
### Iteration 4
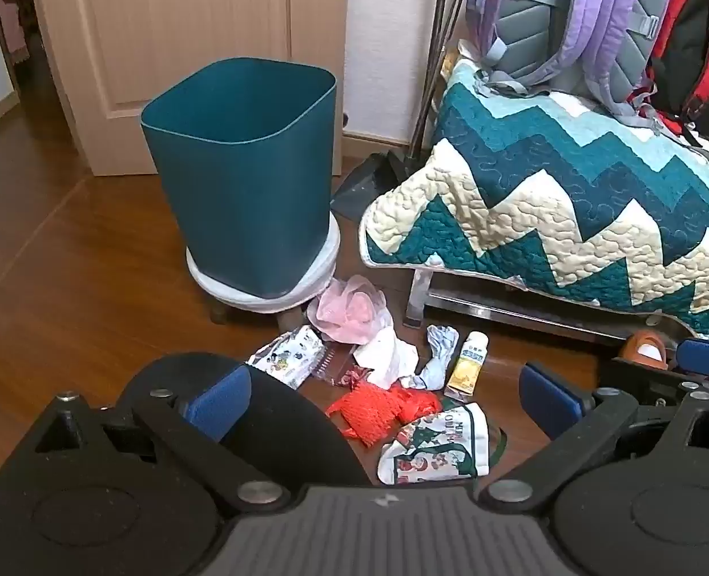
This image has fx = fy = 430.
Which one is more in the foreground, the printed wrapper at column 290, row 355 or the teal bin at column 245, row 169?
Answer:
Should be the teal bin.

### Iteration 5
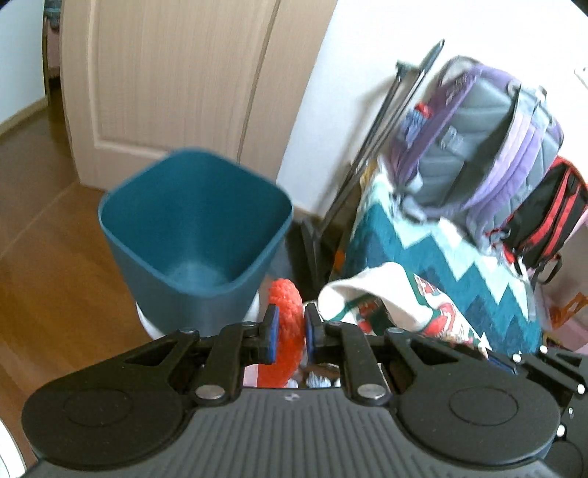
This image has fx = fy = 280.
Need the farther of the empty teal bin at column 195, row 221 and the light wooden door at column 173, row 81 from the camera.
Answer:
It would be the light wooden door.
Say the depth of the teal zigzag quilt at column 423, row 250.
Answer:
52.0 centimeters, roughly.
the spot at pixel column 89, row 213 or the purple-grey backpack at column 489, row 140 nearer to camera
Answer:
The purple-grey backpack at column 489, row 140 is closer.
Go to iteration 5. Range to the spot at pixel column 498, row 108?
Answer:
Somewhere near 36.1 centimeters.

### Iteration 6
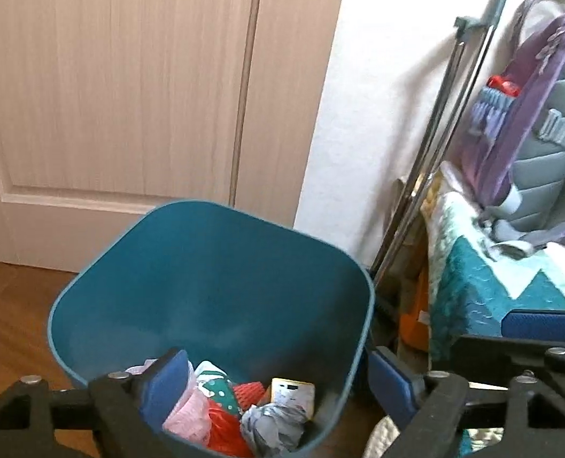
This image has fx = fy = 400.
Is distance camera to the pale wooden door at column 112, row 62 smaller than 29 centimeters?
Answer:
No
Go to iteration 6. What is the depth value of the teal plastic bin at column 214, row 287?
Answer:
I'd say 44.3 centimeters.
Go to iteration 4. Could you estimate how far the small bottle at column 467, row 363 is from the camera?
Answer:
70.5 centimeters from the camera.

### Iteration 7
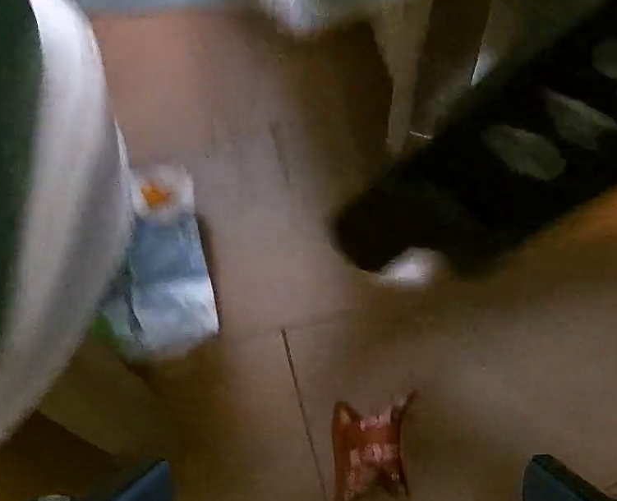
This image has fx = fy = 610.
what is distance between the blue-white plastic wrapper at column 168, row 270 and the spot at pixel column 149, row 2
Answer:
Best guess: 25.2 centimeters.
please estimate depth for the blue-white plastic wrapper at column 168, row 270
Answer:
Its depth is about 36.0 centimeters.
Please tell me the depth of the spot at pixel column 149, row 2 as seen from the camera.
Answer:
Maybe 47.5 centimeters.

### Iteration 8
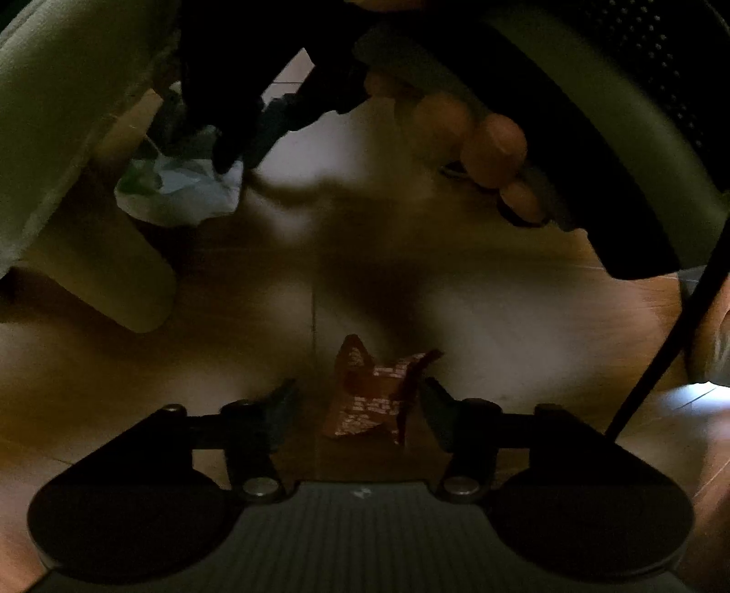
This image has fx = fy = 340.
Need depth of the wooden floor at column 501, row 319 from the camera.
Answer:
18.7 centimeters.
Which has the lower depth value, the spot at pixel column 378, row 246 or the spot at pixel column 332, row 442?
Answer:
The spot at pixel column 332, row 442, I think.
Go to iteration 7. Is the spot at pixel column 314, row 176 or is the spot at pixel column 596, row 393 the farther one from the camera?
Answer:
Looks like the spot at pixel column 314, row 176.
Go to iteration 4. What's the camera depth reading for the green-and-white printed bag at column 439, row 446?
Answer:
Roughly 61.6 centimeters from the viewpoint.
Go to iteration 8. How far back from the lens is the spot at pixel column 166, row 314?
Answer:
Roughly 16.5 centimeters from the viewpoint.
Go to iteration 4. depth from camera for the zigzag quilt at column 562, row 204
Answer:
Estimated at 50.4 centimeters.
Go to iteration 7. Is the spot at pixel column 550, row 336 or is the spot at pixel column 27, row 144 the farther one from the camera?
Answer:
The spot at pixel column 550, row 336 is farther.
